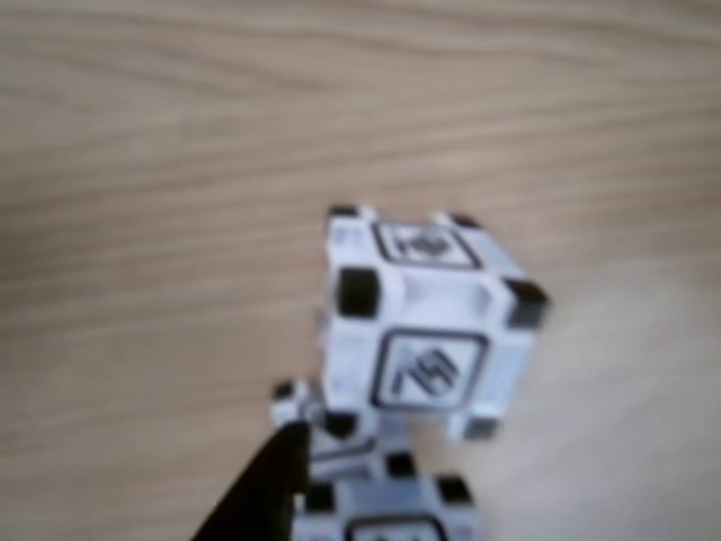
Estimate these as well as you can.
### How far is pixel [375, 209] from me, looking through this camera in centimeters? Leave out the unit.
11.8

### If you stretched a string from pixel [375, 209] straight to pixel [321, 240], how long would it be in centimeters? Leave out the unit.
2.7

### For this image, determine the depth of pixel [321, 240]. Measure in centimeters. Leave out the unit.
12.1

